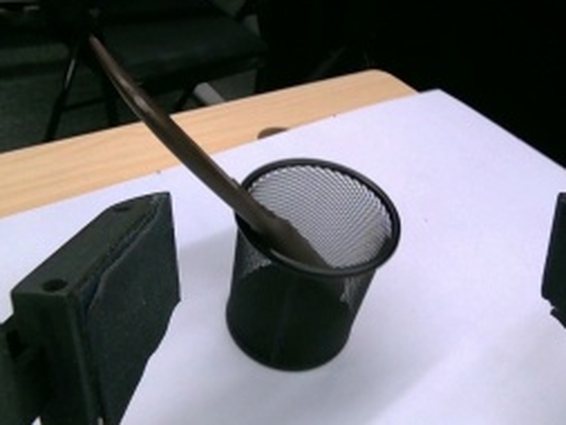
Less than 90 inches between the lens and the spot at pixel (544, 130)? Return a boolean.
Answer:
true
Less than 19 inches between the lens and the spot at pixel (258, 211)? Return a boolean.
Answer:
true
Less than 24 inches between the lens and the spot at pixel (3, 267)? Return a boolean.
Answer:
true
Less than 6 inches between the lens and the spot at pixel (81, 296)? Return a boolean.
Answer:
true
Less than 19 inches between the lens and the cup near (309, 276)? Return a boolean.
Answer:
true
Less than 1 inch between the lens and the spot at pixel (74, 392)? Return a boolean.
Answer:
false
